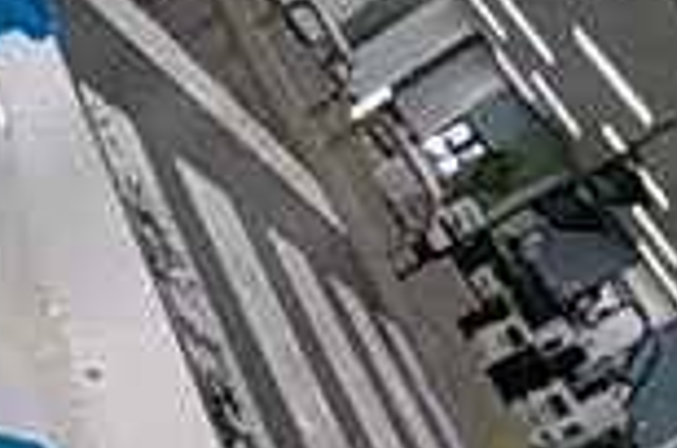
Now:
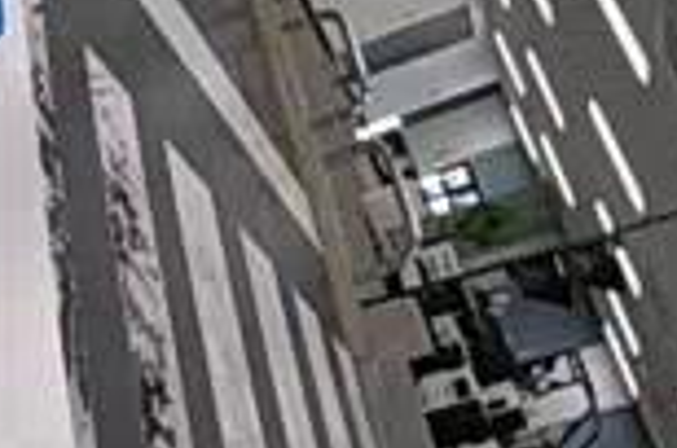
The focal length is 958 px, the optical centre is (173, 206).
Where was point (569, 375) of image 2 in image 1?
[616, 300]
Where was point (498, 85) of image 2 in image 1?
[478, 34]
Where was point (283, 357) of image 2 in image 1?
[337, 344]
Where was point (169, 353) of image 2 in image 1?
[229, 361]
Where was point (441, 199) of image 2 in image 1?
[449, 159]
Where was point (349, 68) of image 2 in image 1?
[329, 50]
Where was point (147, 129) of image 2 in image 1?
[154, 149]
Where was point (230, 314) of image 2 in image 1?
[276, 310]
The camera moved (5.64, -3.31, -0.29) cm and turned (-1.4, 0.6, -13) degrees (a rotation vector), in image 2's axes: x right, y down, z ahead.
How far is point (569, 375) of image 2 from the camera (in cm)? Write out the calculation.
Same point in image 1: (616, 300)
Lens distortion: small
Corrected for the turn = (616, 300) rotated by (1.4, -0.6, 13) degrees = (573, 371)
Parallax in x = 573 - 569 = 4 px, too small to triangulate
Depth ≈ 1016.0 cm
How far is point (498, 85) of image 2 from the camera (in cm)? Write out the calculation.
Same point in image 1: (478, 34)
Lens distortion: small
Corrected for the turn = (478, 34) rotated by (1.4, -0.6, 13) degrees = (502, 83)
Parallax in x = 502 - 498 = 4 px, too small to triangulate
Depth ≈ 839.3 cm
